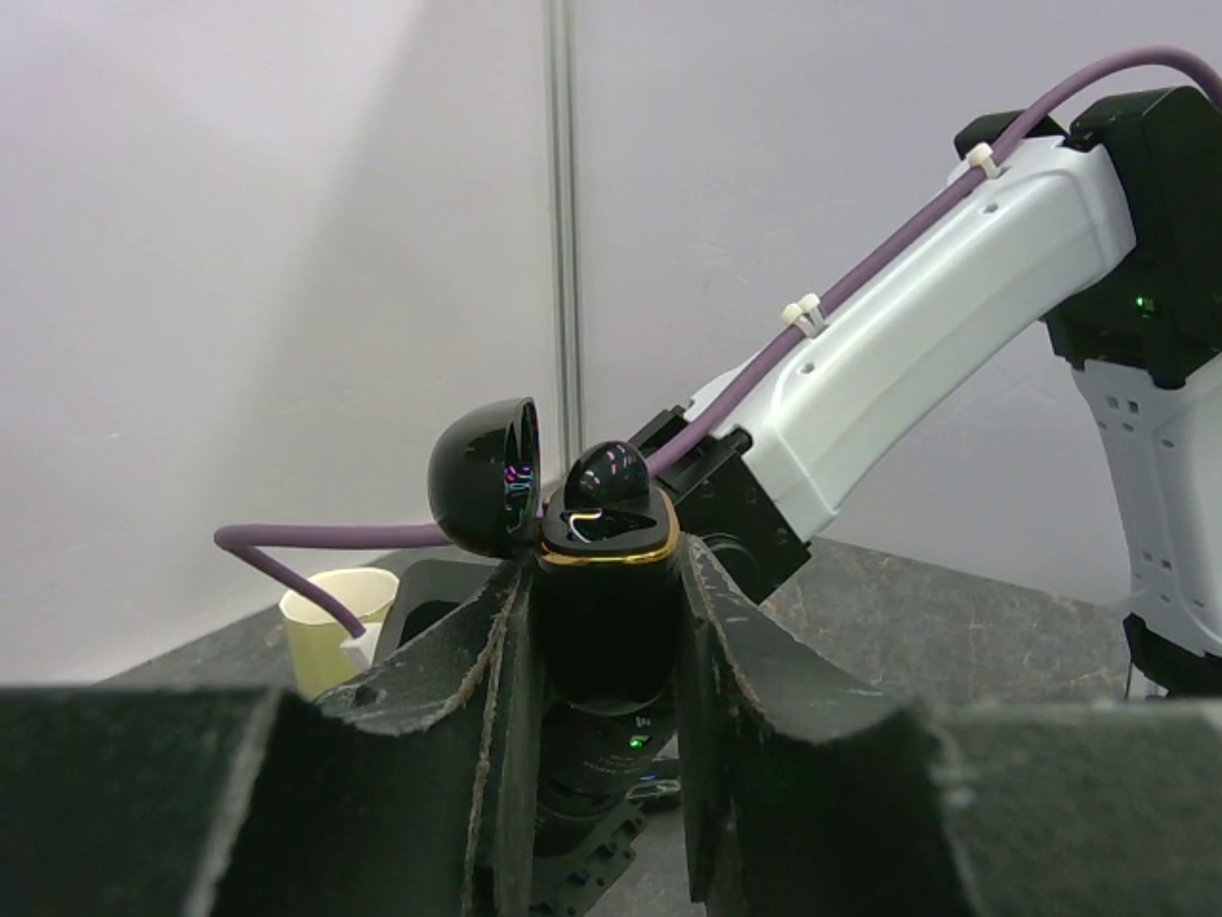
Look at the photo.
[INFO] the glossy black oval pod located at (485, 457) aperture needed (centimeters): 1.8
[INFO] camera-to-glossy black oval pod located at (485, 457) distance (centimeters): 11.3
